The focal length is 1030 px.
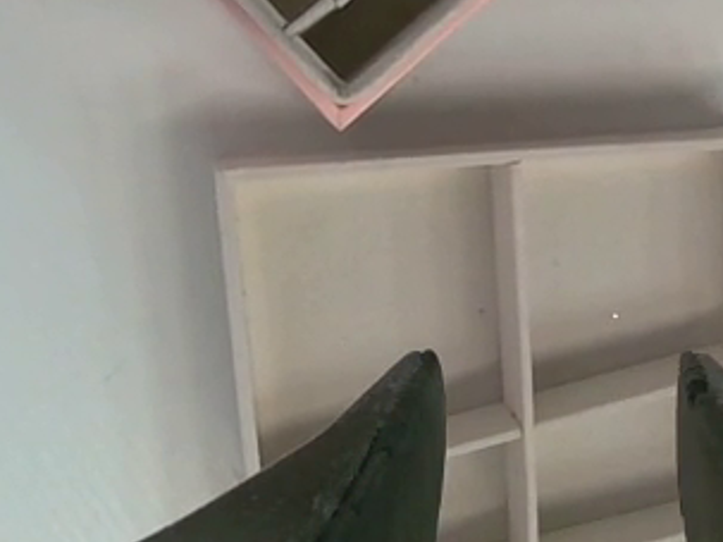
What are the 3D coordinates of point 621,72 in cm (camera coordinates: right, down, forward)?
(8.2, -6.3, 31.5)

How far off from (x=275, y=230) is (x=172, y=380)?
0.05 meters

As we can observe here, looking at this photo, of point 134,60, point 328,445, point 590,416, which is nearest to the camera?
point 328,445

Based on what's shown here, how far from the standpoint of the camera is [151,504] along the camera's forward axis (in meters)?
0.33

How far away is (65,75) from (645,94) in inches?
6.67

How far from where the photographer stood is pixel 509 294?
1.004 ft

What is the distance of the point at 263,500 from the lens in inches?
3.73

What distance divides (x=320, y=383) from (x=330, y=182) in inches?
2.42

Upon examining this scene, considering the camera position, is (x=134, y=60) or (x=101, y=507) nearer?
(x=134, y=60)

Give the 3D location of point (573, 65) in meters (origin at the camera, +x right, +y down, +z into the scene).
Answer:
(0.066, -0.064, 0.312)

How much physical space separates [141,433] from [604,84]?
17.5 cm

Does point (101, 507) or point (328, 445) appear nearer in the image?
point (328, 445)

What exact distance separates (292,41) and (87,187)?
104 mm

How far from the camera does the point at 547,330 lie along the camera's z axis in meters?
0.33

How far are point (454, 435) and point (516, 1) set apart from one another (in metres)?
0.13

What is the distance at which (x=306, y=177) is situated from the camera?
28.7 cm

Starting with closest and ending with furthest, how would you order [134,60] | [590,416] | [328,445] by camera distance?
[328,445], [134,60], [590,416]

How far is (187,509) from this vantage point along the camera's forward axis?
328 millimetres

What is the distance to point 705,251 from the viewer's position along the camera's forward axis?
0.33 m

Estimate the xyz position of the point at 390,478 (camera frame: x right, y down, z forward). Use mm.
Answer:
(3, 20, 101)

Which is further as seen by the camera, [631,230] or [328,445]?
[631,230]

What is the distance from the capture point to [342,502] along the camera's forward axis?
0.304 ft

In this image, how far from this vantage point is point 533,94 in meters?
0.31
